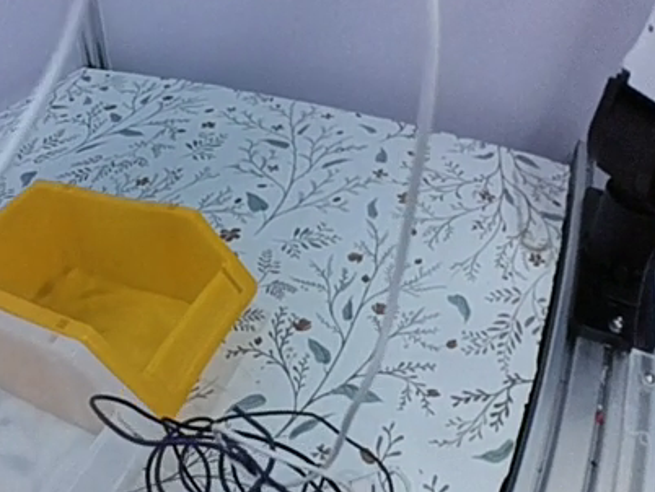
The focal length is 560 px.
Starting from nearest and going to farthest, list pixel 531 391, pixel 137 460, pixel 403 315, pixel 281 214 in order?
pixel 137 460, pixel 531 391, pixel 403 315, pixel 281 214

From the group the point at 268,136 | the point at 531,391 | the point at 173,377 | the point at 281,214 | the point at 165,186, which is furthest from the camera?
the point at 268,136

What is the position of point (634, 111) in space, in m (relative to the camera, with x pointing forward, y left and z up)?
(0.334, -0.211, 0.089)

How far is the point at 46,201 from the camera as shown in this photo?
36.6 cm

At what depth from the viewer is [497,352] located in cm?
35.8

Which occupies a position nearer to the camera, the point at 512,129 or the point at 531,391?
the point at 531,391

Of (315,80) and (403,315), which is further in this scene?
(315,80)

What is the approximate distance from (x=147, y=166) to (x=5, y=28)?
371 mm

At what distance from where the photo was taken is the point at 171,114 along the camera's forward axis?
24.67 inches

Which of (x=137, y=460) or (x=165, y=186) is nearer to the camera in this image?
(x=137, y=460)

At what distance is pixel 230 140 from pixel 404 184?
7.56 inches

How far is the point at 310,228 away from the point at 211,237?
0.429 ft

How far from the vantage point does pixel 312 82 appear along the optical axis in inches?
27.67

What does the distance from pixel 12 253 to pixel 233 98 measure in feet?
1.254

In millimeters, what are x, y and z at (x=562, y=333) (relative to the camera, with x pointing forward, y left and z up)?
(370, -168, -61)

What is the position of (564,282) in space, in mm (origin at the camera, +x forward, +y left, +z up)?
(413, -187, -29)

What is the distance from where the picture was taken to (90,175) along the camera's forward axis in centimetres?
51.9

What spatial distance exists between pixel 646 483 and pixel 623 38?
0.449 meters

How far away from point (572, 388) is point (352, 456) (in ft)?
0.500

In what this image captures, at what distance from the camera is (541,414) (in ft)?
1.043

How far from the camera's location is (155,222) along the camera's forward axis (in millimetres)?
347

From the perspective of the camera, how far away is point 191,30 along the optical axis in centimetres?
73.0

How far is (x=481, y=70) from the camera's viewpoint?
0.605m
